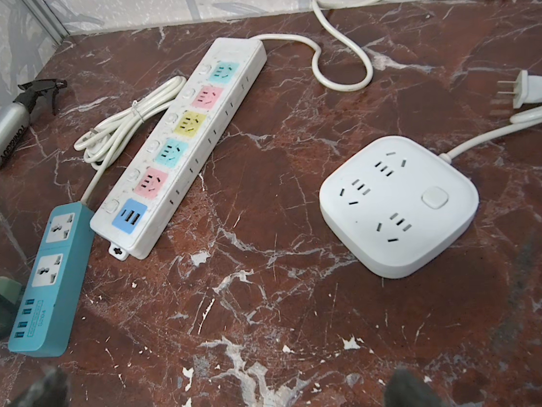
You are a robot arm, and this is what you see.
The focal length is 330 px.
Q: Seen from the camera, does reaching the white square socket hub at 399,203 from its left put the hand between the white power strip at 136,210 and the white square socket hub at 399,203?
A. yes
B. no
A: A. yes
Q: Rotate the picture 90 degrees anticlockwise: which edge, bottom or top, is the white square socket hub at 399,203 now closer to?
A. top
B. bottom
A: A. top
